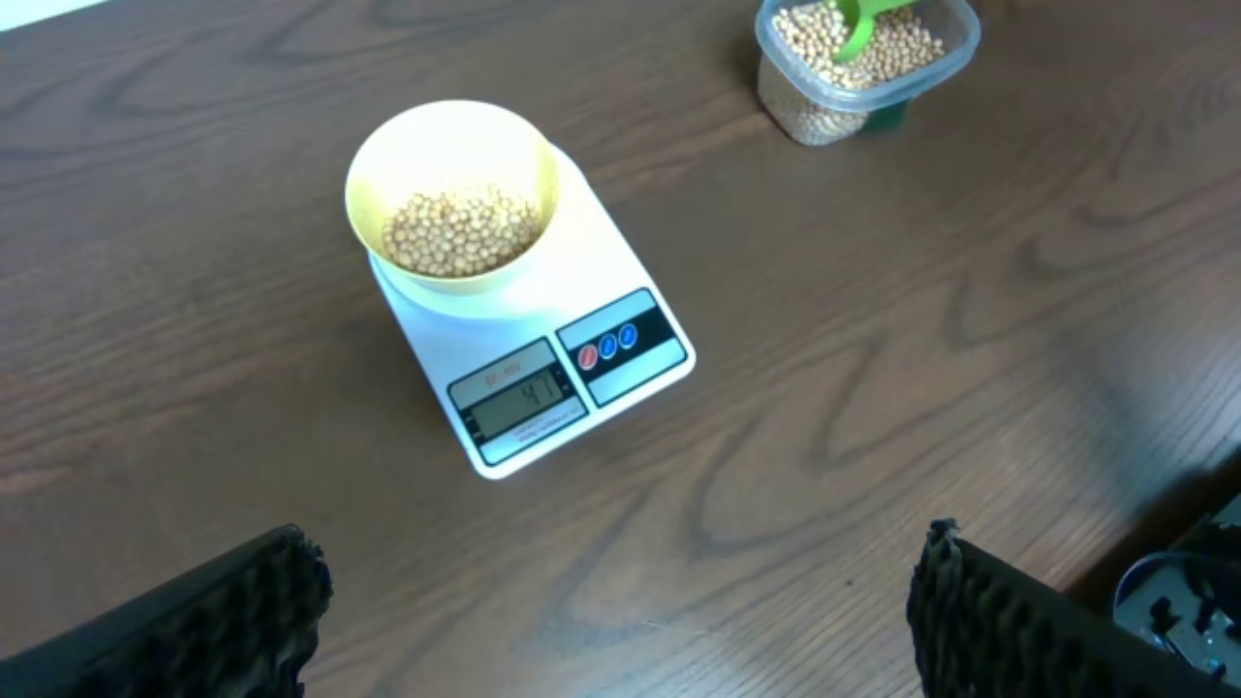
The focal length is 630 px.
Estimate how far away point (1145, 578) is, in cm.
36.2
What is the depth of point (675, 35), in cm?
51.9
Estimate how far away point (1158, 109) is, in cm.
54.2
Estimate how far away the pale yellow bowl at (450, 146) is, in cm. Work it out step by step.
Actual size: about 11.6 cm
Edges: (346, 197), (557, 197)
Size in pixels = 557 - 346 = 211 px
Distance from the camera = focal length * actual size / size in pixels = 630 * 11.6 / 211 = 34.6 cm
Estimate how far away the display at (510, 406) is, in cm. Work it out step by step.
Actual size: about 5.2 cm
Edges: (477, 425), (555, 382)
Size in pixels = sqrt((555 - 477)^2 + (425 - 382)^2) = 89 px
Distance from the camera = focal length * actual size / size in pixels = 630 * 5.2 / 89 = 36.8 cm
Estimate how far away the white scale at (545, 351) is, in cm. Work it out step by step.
Actual size: about 14.7 cm
Edges: (427, 373), (633, 256)
Size in pixels = sqrt((633 - 427)^2 + (373 - 256)^2) = 237 px
Distance from the camera = focal length * actual size / size in pixels = 630 * 14.7 / 237 = 39.1 cm
